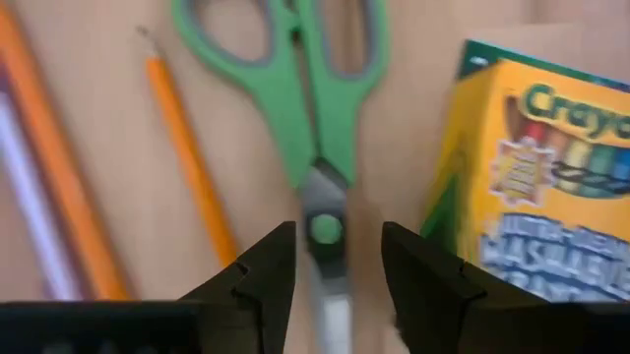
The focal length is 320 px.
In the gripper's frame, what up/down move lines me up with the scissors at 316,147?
up: 2.6 cm
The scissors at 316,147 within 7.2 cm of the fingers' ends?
yes
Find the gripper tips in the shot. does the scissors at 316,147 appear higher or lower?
higher
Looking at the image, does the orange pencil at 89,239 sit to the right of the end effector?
no
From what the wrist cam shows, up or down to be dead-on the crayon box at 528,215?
up
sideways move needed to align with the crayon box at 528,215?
right: 5.7 cm
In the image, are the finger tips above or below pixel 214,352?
above
